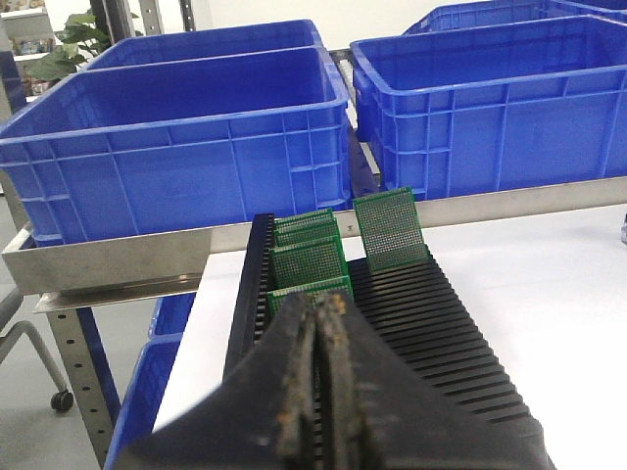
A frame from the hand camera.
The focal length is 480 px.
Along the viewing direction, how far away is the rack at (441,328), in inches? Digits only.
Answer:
14.8
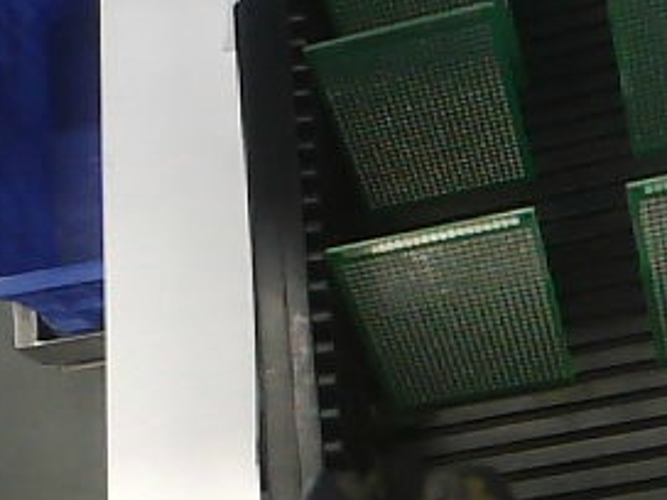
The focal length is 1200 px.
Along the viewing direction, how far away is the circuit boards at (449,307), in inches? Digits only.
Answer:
13.8
